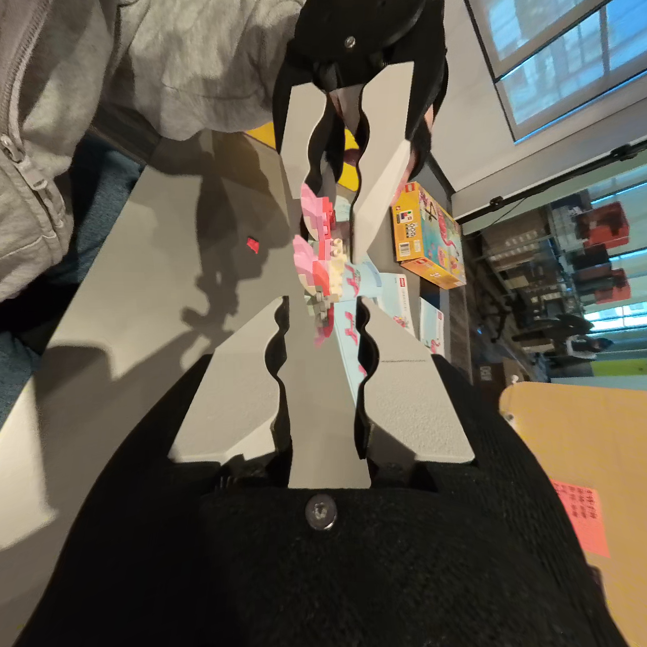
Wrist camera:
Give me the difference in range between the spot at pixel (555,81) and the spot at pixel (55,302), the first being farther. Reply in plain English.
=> The spot at pixel (555,81) is farther by 205.6 centimeters.
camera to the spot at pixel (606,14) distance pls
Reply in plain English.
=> 204.3 centimeters from the camera.
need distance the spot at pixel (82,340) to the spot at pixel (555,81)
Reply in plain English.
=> Around 384.3 centimeters.
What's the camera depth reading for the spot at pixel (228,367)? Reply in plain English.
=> It's about 8.9 centimeters away.
